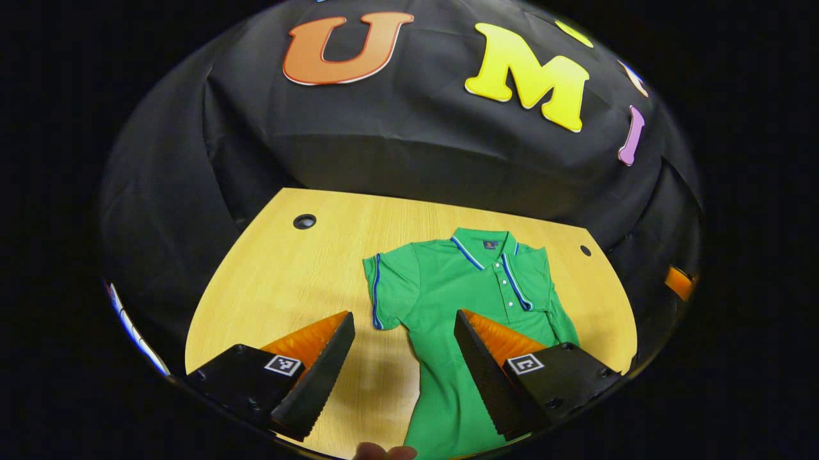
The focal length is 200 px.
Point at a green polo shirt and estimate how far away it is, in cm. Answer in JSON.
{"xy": [476, 272], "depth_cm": 37.3}
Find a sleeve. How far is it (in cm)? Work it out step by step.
Pixel: (391, 267)
Edge pixels: (368, 291), (420, 283)
Apparent size = √((420 − 368)² + (291 − 283)²) = 53 px
Real size ≈ 8.8 cm
Distance from the camera = focal length × real size / apparent size = 200 × 8.8 / 53 = 33.2 cm
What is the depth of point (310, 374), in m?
0.061
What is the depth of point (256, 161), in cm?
42.6
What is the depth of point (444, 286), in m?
0.338
